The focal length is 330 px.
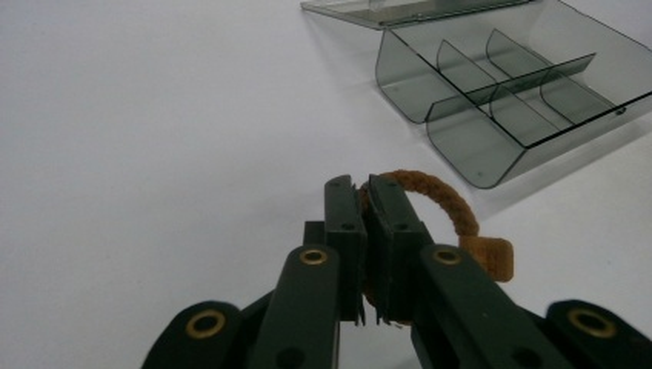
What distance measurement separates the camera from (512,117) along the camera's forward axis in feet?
0.784

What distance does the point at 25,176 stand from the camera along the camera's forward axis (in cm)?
17.2

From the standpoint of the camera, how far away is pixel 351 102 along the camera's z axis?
0.238 meters

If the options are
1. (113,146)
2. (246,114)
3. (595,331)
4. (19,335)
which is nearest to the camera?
(595,331)

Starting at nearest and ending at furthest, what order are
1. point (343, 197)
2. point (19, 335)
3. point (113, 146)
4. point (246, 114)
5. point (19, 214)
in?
point (343, 197)
point (19, 335)
point (19, 214)
point (113, 146)
point (246, 114)

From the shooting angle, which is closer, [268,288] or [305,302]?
[305,302]

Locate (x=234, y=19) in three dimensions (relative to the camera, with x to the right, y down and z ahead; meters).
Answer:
(-0.081, -0.146, 0.292)

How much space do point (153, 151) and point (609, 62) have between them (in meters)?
0.342

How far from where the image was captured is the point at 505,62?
0.914 ft

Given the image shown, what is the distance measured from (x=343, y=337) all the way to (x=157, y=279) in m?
0.085

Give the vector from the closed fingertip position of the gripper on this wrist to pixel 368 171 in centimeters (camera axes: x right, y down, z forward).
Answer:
(1.5, -1.5, 8.6)

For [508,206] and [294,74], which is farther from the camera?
[294,74]

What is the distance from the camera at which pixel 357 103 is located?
23.8 centimetres

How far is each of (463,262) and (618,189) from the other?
21.6 cm

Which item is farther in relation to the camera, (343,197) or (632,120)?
(632,120)

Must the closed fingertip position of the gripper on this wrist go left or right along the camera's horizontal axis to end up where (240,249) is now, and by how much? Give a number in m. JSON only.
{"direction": "left", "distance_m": 0.051}

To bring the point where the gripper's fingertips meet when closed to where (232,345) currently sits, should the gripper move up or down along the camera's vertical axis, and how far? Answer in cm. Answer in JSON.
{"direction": "down", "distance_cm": 1.9}

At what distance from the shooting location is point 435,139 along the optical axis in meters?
0.215

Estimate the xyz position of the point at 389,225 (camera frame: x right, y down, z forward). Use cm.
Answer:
(1.5, 1.0, 8.0)

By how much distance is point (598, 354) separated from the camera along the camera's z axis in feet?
0.165

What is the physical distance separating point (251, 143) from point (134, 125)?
2.85 inches

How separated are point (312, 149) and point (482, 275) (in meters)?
0.151

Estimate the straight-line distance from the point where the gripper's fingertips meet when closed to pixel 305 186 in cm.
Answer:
7.7

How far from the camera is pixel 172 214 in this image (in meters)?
0.168

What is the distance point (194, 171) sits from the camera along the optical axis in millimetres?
186

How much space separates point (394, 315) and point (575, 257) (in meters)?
0.154

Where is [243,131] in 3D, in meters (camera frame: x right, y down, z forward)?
(-0.052, -0.033, 0.209)
